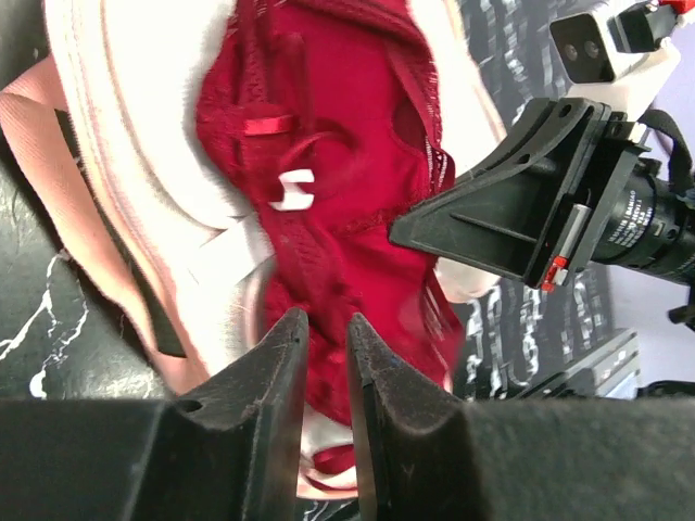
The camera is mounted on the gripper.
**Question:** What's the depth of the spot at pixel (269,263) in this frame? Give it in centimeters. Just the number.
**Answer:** 23.5

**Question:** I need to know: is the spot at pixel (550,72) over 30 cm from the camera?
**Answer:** yes

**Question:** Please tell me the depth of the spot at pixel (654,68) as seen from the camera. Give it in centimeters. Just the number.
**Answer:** 24.7

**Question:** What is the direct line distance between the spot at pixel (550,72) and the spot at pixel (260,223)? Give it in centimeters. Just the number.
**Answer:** 48.6

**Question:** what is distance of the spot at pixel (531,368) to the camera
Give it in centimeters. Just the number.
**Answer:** 47.4

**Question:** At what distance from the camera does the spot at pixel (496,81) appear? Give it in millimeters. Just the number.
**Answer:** 465

